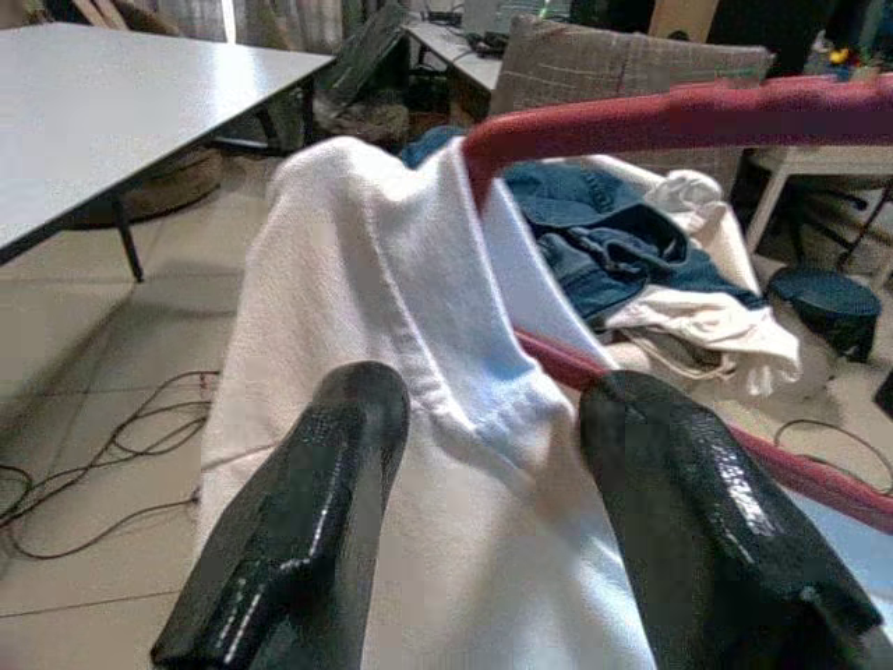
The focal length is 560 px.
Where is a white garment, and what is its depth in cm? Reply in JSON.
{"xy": [715, 321], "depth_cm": 44.1}
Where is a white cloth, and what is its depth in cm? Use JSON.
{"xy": [500, 572], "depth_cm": 11.0}
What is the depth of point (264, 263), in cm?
12.2
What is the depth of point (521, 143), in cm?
8.6
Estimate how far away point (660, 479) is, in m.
0.07
